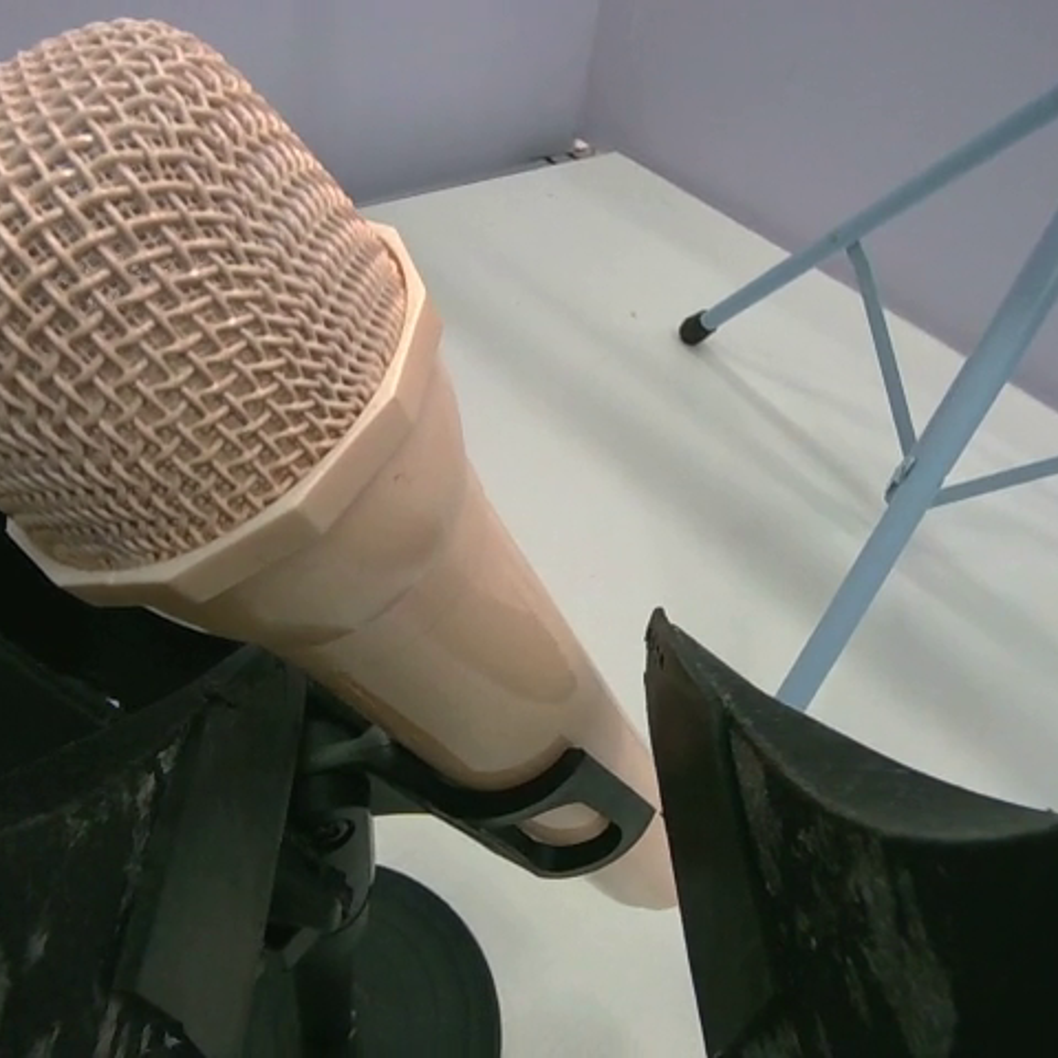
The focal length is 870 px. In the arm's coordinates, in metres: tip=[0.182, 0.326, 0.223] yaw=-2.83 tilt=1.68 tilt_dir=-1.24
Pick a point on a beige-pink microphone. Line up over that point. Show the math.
Beige-pink microphone: at (239, 419)
Where the gripper would land: (407, 1018)
Gap right in the picture: about -0.028 m
Gap up in the picture: about -0.033 m, after correcting for the viewing angle (in raw pixels, the point is above the landing spot)
Picture right, in the arm's axes = (cos(yaw), sin(yaw)) = (cos(-2.83), sin(-2.83)) = (-0.952, -0.307)
Picture up, in the arm's axes = (-sin(yaw), cos(yaw)) = (0.307, -0.952)
Move = gap right * picture right + gap up * picture up = -0.028 * (-0.952, -0.307) + (-0.033) * (0.307, -0.952) = (0.017, 0.040) m
Target = tip + move = (0.182, 0.326) + (0.017, 0.040) = (0.199, 0.366) m
Distance to move = sqrt(0.017^2 + 0.040^2) = 0.043 m
Lined up to begin with (within 0.02 m)? 0.043 >= 0.02, so no
